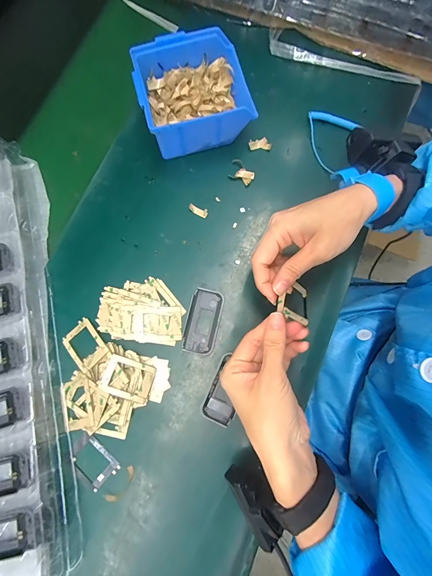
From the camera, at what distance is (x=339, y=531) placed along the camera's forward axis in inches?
9.45

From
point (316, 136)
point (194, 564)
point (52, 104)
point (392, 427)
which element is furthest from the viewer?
point (52, 104)

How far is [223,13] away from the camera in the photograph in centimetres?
45.1

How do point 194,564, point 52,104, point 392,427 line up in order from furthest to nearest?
point 52,104
point 194,564
point 392,427

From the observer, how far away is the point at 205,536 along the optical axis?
12.04 inches

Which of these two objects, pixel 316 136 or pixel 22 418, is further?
pixel 316 136

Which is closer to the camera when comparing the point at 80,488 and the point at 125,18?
the point at 80,488

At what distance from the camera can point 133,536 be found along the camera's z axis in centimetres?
30.9

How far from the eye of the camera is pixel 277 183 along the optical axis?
1.277 ft

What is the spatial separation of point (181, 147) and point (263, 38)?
0.236m

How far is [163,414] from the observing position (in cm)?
33.2

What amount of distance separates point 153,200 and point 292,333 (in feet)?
0.805

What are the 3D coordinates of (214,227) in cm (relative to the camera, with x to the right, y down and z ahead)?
(-0.1, -7.8, 37.8)

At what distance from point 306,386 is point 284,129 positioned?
34.1 cm

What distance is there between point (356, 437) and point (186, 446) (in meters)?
0.194

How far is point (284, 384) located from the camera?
245 mm

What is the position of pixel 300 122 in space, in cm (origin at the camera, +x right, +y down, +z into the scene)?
(11.9, -23.2, 41.1)

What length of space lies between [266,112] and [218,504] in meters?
0.491

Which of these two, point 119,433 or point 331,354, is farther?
point 331,354

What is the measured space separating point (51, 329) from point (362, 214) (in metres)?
0.359

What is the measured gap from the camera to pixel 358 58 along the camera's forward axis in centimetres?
42.5

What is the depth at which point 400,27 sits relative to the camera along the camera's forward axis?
0.389m

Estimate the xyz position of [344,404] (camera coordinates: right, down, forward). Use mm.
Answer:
(176, 159, 401)
